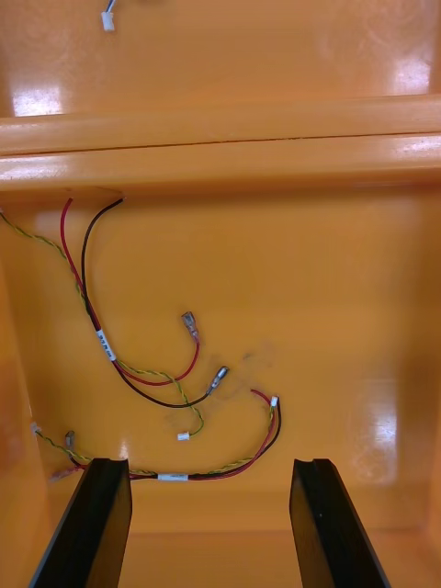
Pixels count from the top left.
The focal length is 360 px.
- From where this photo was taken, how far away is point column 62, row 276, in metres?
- ~0.239 metres.
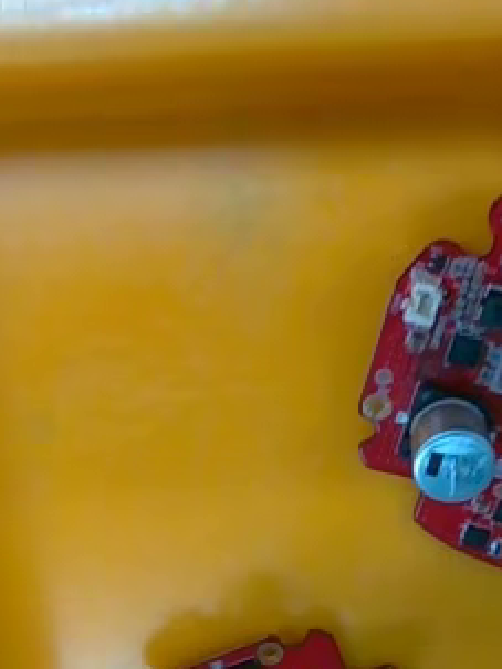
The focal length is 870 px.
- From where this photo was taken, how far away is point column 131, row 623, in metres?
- ~0.201 metres.
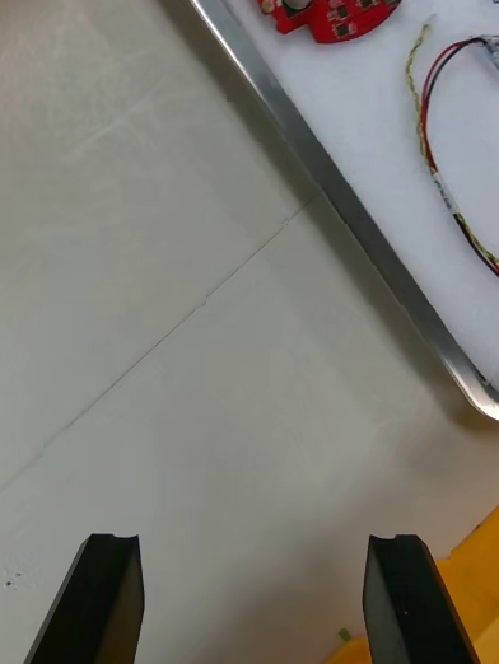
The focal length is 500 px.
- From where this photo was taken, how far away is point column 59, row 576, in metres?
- ~0.257 metres.
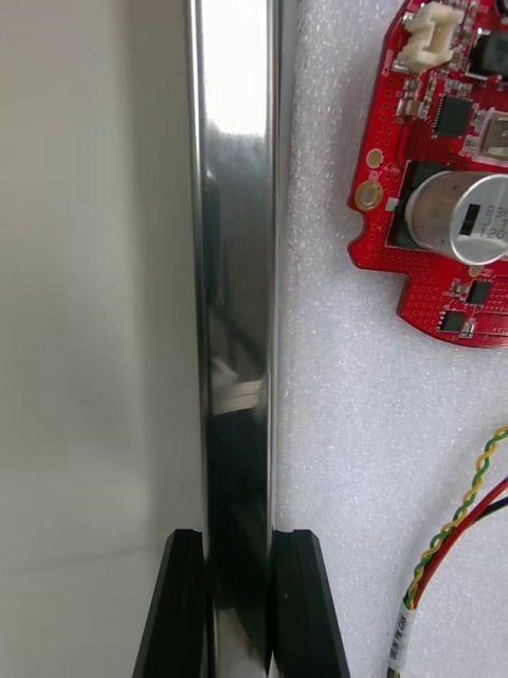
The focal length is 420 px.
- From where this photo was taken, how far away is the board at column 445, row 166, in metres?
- ~0.099 metres.
